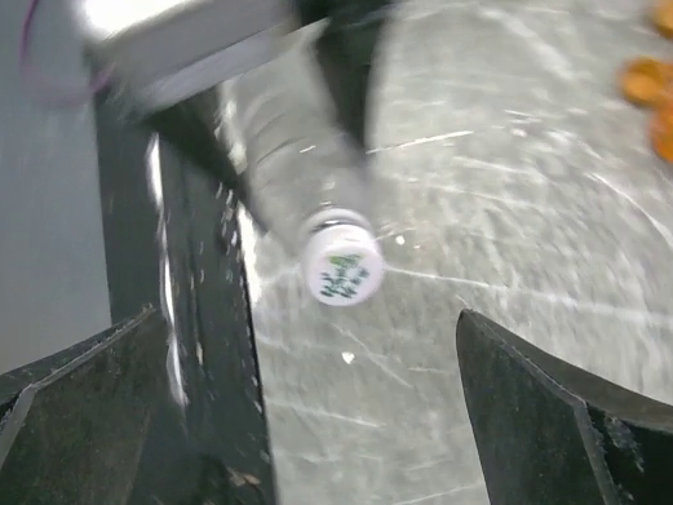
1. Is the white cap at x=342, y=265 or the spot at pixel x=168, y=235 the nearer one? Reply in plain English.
The white cap at x=342, y=265.
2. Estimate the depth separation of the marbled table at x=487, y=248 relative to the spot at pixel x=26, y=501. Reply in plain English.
345 mm, approximately.
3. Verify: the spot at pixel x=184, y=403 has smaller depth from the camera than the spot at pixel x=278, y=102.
no
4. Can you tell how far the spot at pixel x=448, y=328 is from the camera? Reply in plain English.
Roughly 412 mm.
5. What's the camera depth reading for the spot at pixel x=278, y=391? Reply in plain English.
Estimated at 408 mm.
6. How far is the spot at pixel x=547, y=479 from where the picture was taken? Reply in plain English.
Somewhere near 87 mm.
